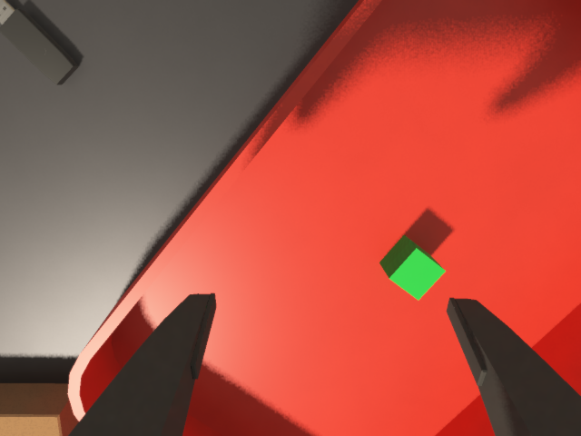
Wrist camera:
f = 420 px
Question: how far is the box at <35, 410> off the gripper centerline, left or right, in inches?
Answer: 5 to the left

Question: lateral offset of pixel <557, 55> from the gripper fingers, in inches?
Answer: 4 to the right

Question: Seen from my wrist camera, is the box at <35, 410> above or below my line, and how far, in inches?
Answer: 4 down

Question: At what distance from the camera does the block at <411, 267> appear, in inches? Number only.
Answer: 7

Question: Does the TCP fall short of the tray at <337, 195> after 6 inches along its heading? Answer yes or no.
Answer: No

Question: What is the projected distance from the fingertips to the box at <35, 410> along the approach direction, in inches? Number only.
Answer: 1

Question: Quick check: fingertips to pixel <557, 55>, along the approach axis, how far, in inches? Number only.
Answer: 4

